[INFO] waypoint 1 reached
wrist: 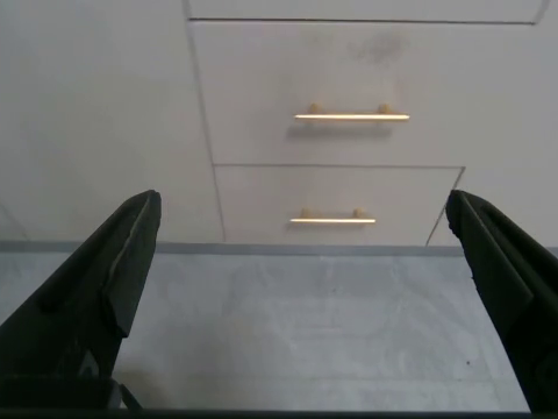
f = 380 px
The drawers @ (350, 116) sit 0.54 m from the camera.
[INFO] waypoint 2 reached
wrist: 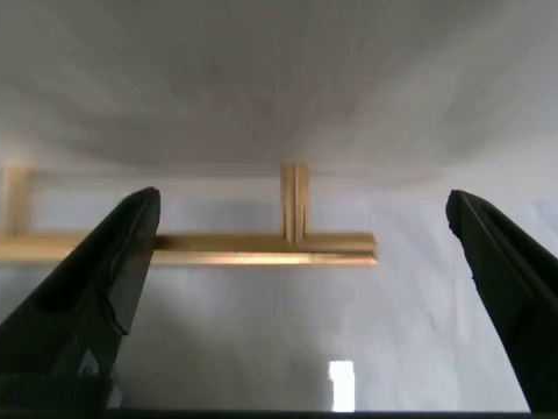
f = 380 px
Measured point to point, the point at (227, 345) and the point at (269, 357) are 0.06 m apart.
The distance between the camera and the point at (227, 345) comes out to 0.52 m.
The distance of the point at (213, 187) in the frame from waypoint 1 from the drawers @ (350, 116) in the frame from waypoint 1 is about 0.27 m.
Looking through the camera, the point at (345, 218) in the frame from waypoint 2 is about 0.52 m away.
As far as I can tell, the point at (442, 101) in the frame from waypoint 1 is 0.53 m from the camera.
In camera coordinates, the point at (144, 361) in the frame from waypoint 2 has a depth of 0.53 m.
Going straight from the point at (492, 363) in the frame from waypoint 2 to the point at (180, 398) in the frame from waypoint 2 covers 0.43 m.
